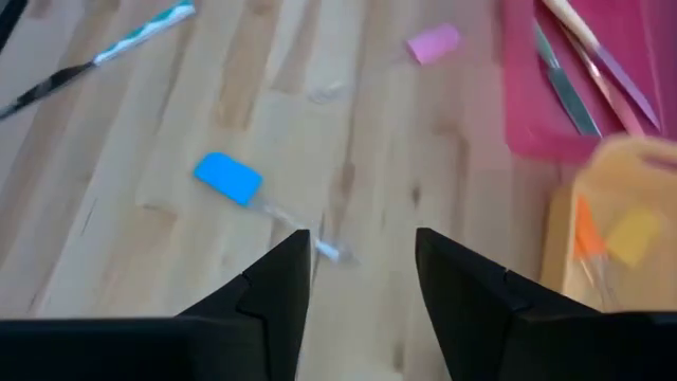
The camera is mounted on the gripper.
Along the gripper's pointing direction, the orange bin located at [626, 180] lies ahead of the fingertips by nineteen centimetres.
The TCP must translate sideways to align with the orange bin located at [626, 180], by twenty-five centimetres right.
